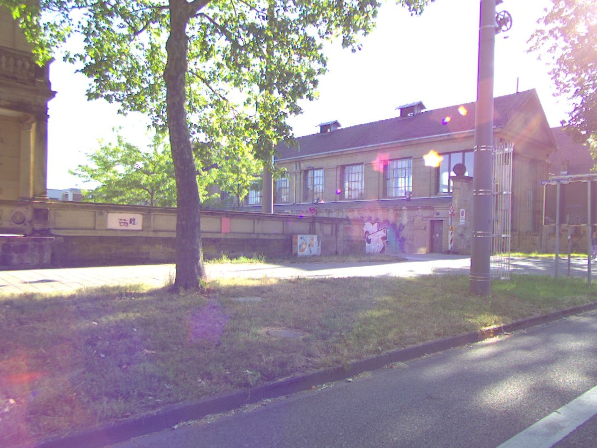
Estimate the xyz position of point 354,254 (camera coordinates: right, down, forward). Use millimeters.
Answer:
(2258, 1193, 19515)

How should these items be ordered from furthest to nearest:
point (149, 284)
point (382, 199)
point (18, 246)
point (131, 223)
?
1. point (382, 199)
2. point (131, 223)
3. point (18, 246)
4. point (149, 284)

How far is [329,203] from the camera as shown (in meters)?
36.9

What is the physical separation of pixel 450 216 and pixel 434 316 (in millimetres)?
22644

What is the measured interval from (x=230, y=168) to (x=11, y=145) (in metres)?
13.4

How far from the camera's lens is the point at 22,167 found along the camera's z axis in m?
13.2

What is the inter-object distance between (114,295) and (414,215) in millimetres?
25505

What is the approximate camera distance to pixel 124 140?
21.8m

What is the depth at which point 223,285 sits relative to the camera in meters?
9.30

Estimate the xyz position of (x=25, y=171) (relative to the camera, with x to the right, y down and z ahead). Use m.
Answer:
(-8.06, -1.50, 13.31)

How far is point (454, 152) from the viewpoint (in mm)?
40497

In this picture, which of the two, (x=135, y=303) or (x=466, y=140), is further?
(x=466, y=140)

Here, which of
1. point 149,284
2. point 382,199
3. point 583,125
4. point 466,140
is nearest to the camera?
point 149,284

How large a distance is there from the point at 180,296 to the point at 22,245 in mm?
6173

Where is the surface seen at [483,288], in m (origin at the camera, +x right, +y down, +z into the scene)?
(4.08, 1.38, 10.80)

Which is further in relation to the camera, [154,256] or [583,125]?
[583,125]

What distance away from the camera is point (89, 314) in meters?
6.30

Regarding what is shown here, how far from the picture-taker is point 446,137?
34.0 meters

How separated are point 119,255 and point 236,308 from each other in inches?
305

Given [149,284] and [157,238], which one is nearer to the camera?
[149,284]

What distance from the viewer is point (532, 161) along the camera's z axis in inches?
1395

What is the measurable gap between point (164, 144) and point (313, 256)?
894 cm

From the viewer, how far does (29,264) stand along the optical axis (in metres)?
11.7
